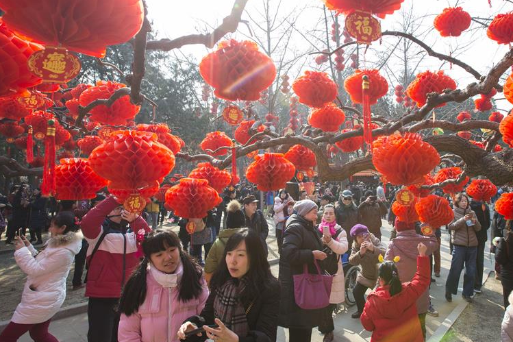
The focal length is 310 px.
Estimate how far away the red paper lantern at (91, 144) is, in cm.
455.1
